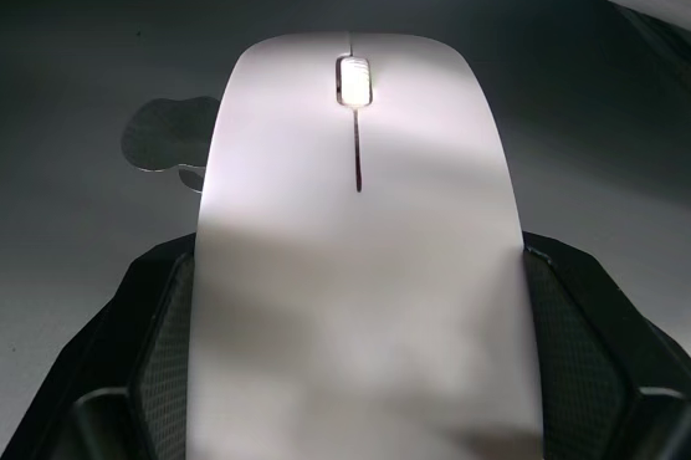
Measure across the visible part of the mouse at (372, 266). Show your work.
Actual span ≈ 5.1 cm
Edge pixels: (195, 266), (522, 266)
Span in pixels = 522 − 195 = 327 px
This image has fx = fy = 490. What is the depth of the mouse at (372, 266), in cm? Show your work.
Depth = focal length × actual span ÷ span in pixels = 490 × 5.1 ÷ 327 = 7.6 cm
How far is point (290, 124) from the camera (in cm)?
8.9
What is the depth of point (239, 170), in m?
0.08
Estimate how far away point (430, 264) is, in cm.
7.6
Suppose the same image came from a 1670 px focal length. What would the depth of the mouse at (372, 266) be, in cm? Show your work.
Depth = focal length × actual span ÷ span in pixels = 1670 × 5.1 ÷ 327 = 26.0 cm
